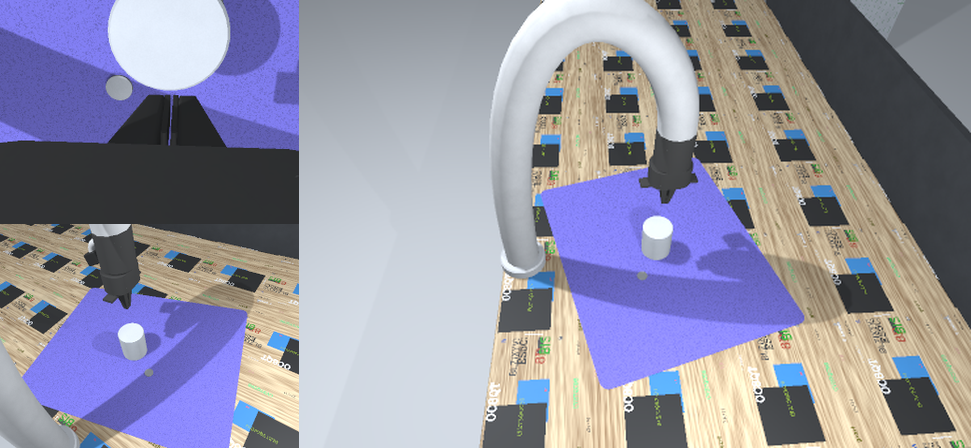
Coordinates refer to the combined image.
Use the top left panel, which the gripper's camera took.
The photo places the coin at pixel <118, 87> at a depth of 263 mm.
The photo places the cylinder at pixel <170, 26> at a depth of 165 mm.
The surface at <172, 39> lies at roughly 168 mm from the camera.
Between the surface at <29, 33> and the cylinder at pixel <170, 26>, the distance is 135 mm.
